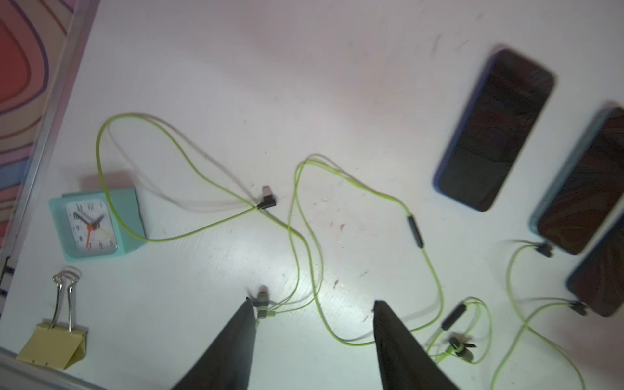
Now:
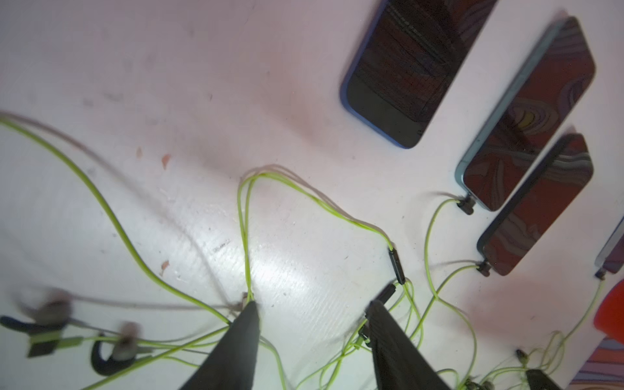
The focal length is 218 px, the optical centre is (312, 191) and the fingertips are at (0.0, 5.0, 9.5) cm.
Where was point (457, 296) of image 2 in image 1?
[550, 329]
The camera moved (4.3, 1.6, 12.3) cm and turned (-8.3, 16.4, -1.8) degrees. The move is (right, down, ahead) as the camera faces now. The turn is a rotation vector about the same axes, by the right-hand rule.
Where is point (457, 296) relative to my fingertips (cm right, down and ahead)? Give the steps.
Same point in image 1: (550, 329)
Lens distortion: small, but non-square pixels can throw off triangulation
Estimated depth ≈ 24.2 cm
Right of the camera ≈ 16.1 cm
Down from the camera ≈ 10.9 cm
Offset = (right, down, depth) − fingertips = (16.1, 10.9, 24.2) − (0.0, 5.0, 9.5) = (16.1, 5.9, 14.7) cm
Between the fingers? no
